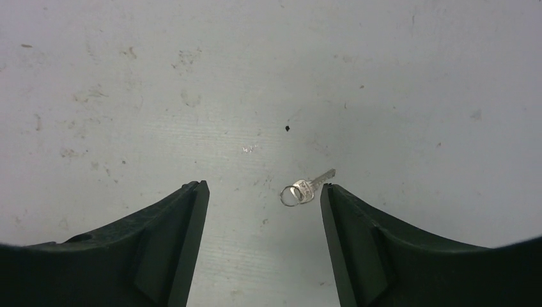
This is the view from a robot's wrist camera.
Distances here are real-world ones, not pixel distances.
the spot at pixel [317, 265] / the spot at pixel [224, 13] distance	12.0 in
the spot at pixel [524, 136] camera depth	12.1 in
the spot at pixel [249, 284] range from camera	11.7 in
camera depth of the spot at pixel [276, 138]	12.3 in
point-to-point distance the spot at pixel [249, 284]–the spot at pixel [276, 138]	6.4 in
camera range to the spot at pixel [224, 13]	12.8 in
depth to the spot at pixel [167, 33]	12.8 in
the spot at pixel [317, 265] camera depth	11.8 in
